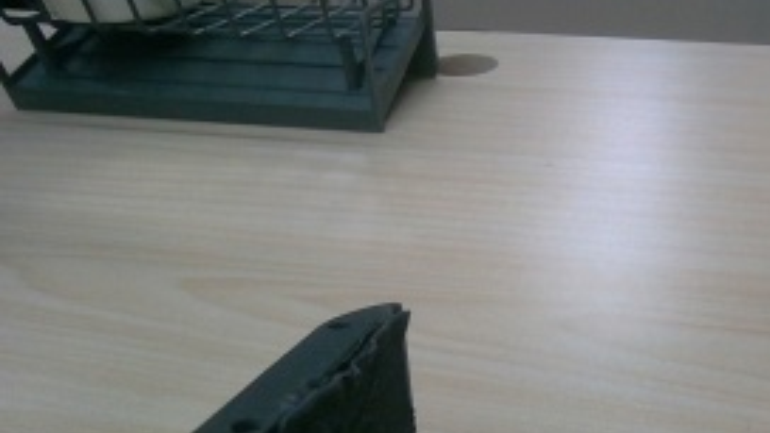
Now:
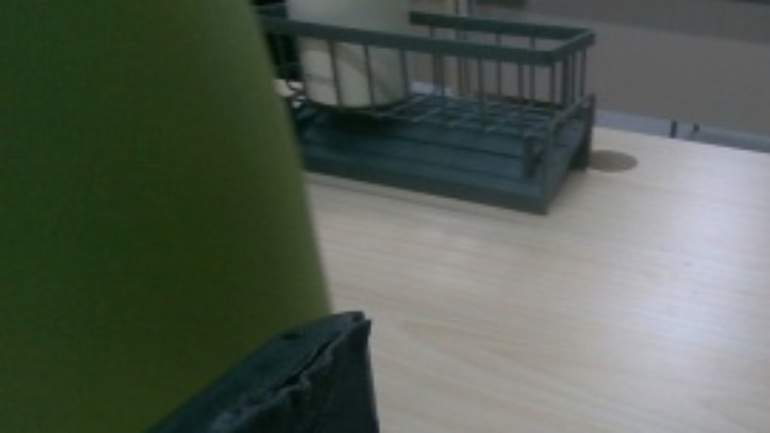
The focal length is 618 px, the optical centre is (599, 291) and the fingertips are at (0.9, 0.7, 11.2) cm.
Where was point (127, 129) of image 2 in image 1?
out of view
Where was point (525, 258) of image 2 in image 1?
[358, 185]
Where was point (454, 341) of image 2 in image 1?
[253, 294]
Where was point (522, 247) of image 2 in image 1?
[354, 173]
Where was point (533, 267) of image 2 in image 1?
[370, 194]
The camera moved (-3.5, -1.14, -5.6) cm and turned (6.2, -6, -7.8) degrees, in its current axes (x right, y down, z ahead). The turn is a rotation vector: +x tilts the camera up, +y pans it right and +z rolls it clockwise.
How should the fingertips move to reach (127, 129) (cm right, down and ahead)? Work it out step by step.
In image 1: out of view, so can't triangulate
Depth by eye ~ 8.1 cm
Right of the camera = (x - centre x) * depth / focal length = (127 - 599) * 8.1 / 618 = -6.2 cm
Down from the camera = (y - centre y) * depth / focal length = (129 - 291) * 8.1 / 618 = -2.1 cm
Offset = (right, down, depth) - fingertips = (-6.2, -2.1, 8.1) - (0.9, 0.7, 11.2) = (-7.1, -2.8, -3.1) cm
Between the fingers? no
